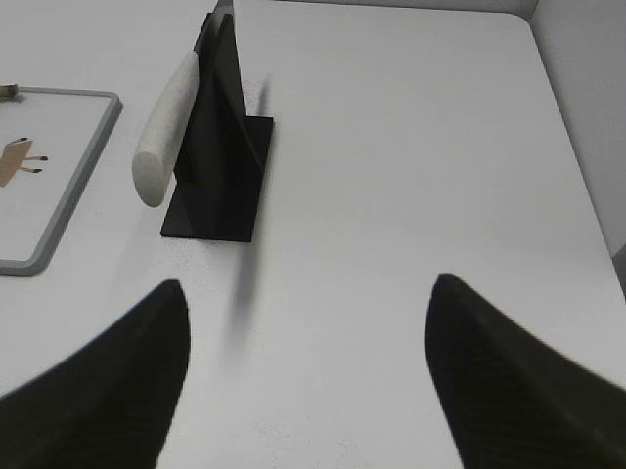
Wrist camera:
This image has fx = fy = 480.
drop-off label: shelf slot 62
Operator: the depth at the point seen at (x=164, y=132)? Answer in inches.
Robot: Estimated at 11.1 in.
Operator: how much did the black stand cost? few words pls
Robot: Can't tell from a photo.
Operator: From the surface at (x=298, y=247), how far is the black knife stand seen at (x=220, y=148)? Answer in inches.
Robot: Best guess: 4.2 in.
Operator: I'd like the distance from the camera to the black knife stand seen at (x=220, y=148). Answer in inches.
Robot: It's about 15.8 in away.
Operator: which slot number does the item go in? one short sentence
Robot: It goes in shelf slot 62.
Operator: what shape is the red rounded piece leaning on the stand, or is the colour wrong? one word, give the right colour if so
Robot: White
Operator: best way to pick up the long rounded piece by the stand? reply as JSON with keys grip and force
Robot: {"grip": "close the fingers across its narrow width", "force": "gentle"}
